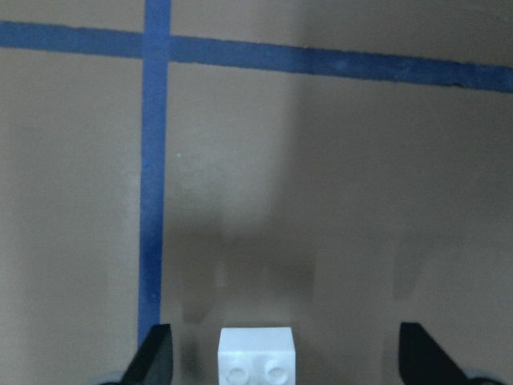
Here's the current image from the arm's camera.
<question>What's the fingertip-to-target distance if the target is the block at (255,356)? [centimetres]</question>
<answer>About 1.8 centimetres from the block at (255,356).</answer>
